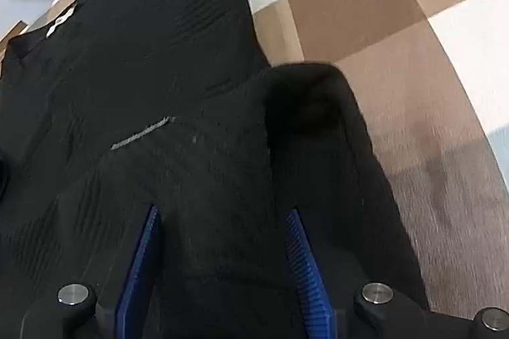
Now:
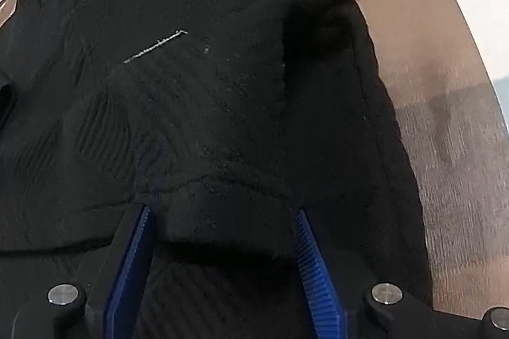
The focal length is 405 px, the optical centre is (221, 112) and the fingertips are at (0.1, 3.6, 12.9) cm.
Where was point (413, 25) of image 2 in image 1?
[402, 81]
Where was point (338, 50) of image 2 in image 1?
[327, 128]
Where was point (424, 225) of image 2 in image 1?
[427, 293]
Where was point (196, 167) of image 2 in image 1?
[194, 264]
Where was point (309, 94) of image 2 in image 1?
[303, 169]
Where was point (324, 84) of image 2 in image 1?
[315, 163]
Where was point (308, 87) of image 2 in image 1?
[297, 164]
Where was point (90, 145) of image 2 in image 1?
[88, 230]
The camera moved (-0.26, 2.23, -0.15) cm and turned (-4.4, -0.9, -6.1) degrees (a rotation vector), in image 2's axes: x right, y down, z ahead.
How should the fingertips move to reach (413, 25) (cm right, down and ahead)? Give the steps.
In image 1: (402, 81)
Lens distortion: too large to triangulate
Depth by eye ≈ 16.8 cm
Right of the camera ≈ 8.9 cm
Down from the camera ≈ -4.0 cm
Offset = (right, down, depth) - fingertips = (8.9, -4.0, 16.8) - (0.1, 3.6, 12.9) = (8.8, -7.6, 3.9) cm
Would closing now pinch that exact spot? no
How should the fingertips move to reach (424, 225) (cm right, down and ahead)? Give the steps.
In image 1: (427, 293)
Lens distortion: too large to triangulate
Depth by eye ≈ 11.8 cm
Right of the camera ≈ 6.7 cm
Down from the camera ≈ 3.7 cm
Offset = (right, down, depth) - fingertips = (6.7, 3.7, 11.8) - (0.1, 3.6, 12.9) = (6.6, 0.1, -1.1) cm
Would closing now pinch that exact spot? no
